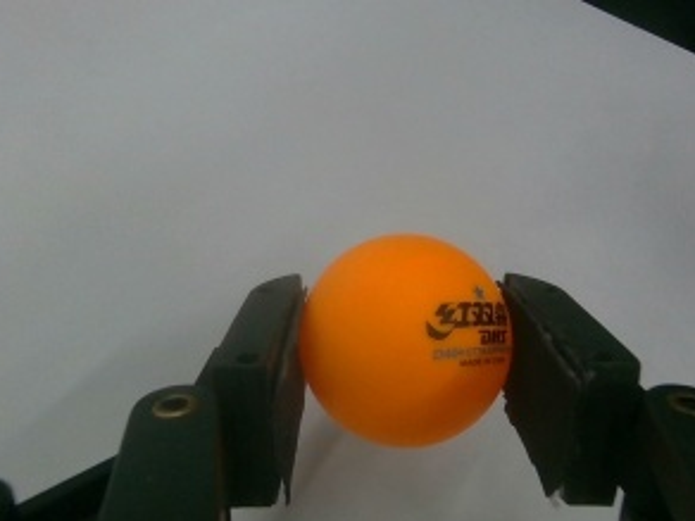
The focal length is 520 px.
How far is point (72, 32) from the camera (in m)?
0.214
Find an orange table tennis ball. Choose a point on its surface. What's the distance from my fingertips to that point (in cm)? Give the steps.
Where the fingertips would meet: pixel (396, 319), depth: about 11.4 cm
Orange table tennis ball: pixel (405, 339), depth: about 7.1 cm
Forward = object depth - fingertip depth = 7.1 - 11.4 = -4.3 cm
Right of the fingertips: about -0.2 cm
Down from the fingertips: about 0.0 cm
Straight-line distance = sqrt(forward^2 + right^2 + down^2) = sqrt((-4.3)^2 + (-0.2)^2 + 0.0^2) = 4.3 cm
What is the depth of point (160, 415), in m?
0.065
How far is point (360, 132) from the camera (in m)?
0.213
